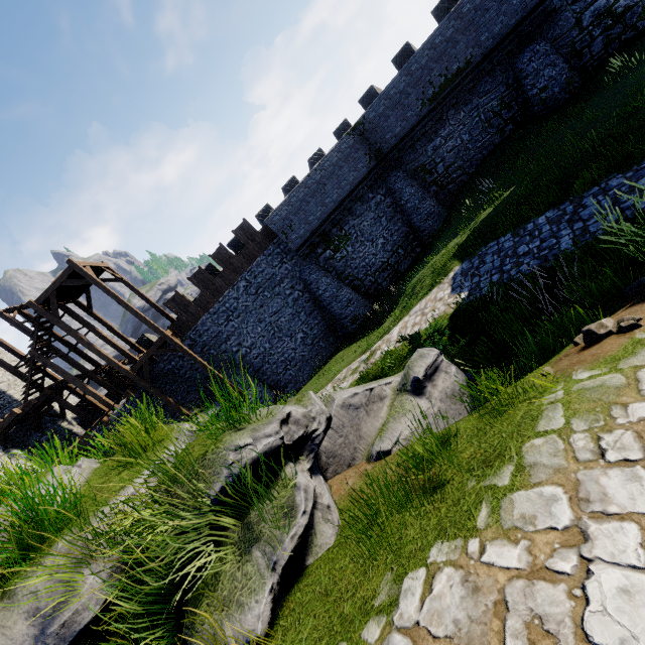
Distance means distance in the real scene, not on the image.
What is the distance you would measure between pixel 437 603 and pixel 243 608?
60.8 inches

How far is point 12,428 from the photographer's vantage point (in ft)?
61.0

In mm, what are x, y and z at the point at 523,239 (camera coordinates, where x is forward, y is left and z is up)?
(9656, -6020, 2490)

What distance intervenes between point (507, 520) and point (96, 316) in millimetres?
24960

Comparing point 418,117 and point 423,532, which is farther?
point 418,117

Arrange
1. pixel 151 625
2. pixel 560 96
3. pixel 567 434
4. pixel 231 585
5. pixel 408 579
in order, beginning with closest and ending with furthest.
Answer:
pixel 408 579
pixel 567 434
pixel 231 585
pixel 151 625
pixel 560 96

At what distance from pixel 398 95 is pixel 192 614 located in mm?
22395

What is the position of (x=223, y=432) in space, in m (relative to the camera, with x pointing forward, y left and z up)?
(3.73, 1.15, -1.28)

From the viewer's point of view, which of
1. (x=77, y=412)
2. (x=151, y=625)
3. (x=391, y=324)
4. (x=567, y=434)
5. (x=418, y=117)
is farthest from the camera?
(x=77, y=412)

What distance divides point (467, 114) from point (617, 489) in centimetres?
2166

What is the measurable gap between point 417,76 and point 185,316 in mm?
18872

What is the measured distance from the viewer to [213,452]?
316 cm

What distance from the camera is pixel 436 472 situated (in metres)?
2.96

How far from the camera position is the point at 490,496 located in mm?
2234

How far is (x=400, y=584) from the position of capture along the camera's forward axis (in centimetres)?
208

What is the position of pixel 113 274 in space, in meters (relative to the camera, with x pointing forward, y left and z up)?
(20.53, 13.31, 3.05)

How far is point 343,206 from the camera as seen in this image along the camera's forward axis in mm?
20531

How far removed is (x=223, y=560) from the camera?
108 inches

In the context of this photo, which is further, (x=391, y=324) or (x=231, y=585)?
(x=391, y=324)

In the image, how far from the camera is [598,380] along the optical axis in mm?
2709

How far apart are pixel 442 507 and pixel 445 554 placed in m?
0.51

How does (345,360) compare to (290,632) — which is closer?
(290,632)

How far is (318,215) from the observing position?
20234mm
